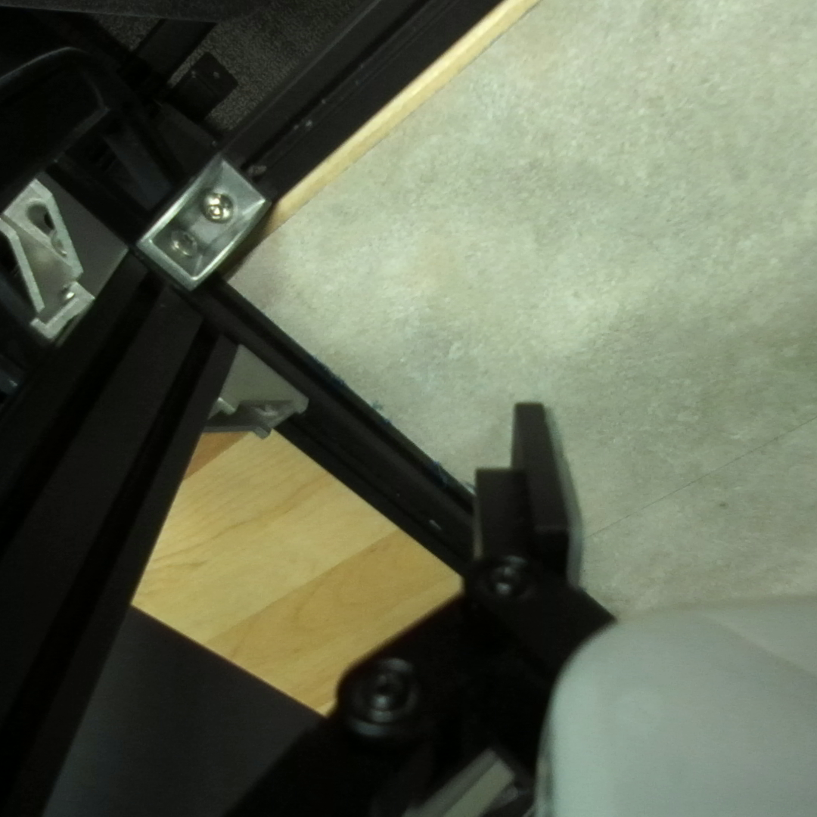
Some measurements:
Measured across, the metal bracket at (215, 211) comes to 0.020 m.
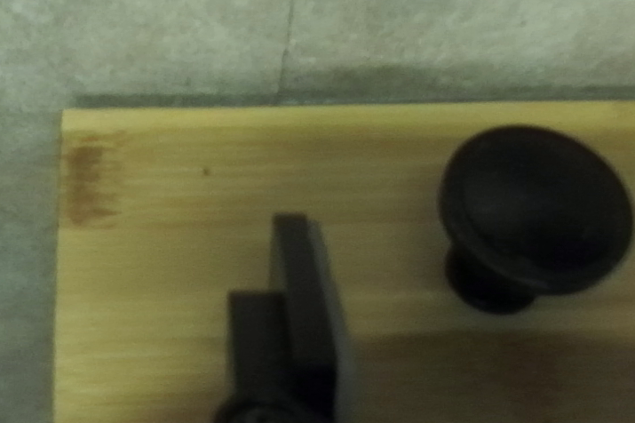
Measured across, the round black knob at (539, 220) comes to 0.031 m.
